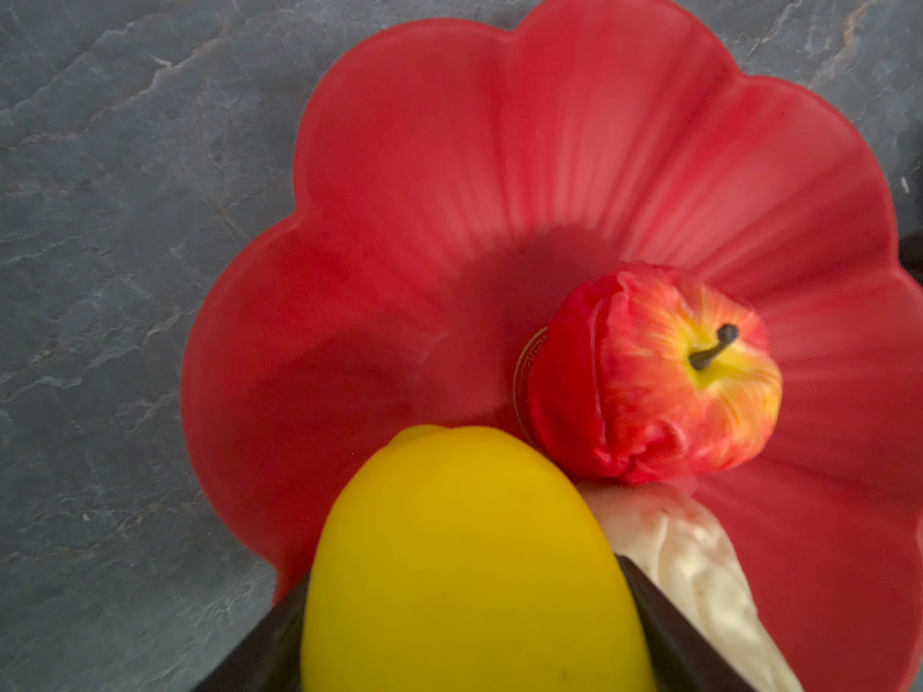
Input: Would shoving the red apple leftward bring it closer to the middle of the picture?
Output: yes
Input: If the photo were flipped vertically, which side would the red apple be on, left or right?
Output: right
